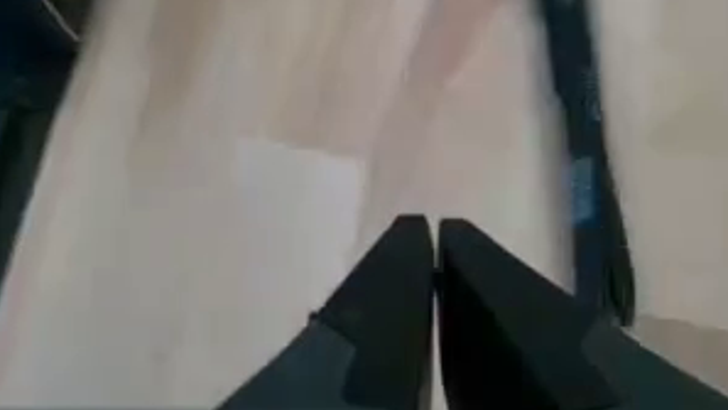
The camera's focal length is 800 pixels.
Prompt: Tell me the distance from the viewpoint to the spot at pixel <11, 165>. In inches, please. Format: JSON
Response: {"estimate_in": 9.2}

Prompt: I want to know how far the pen seen at <577, 146> is from the camera. In inches, please. Format: JSON
Response: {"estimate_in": 10.0}

Prompt: distance camera the spot at pixel <337, 281>
In inches, please. Format: JSON
Response: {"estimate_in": 9.4}

